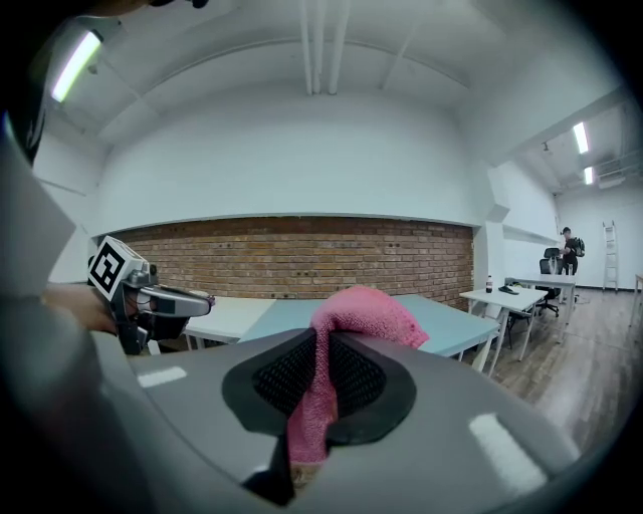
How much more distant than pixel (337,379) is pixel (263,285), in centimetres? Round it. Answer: 107 cm
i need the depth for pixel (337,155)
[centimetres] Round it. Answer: 107 cm
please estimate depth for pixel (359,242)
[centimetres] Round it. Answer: 122 cm
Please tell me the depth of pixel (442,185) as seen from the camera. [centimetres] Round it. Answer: 114 cm
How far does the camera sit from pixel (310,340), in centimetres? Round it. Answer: 10 cm
